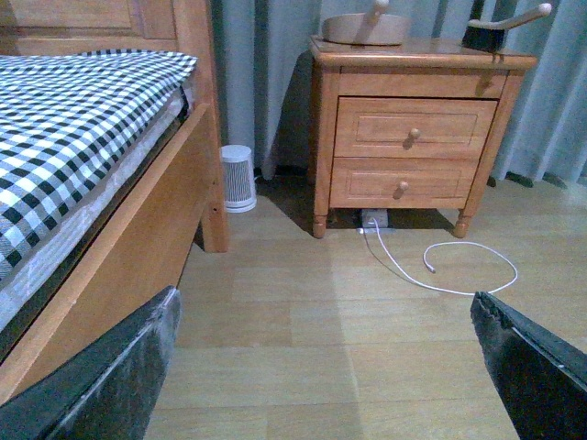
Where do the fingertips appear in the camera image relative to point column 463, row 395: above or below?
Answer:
The fingertips appear above point column 463, row 395 in the camera image.
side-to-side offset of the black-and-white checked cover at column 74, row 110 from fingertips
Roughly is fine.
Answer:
Should be 25 centimeters left.
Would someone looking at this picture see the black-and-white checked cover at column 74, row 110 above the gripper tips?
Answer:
Yes.
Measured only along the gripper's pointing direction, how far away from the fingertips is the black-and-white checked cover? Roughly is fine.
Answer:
34 centimeters from the fingertips.
